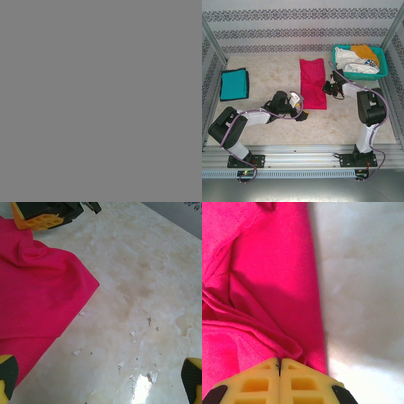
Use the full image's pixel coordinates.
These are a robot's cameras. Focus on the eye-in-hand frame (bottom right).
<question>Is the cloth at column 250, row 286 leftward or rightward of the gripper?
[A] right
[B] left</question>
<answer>B</answer>
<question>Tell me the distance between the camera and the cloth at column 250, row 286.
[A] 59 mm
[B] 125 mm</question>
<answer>B</answer>
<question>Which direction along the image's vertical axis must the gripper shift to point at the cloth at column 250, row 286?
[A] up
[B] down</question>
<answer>A</answer>
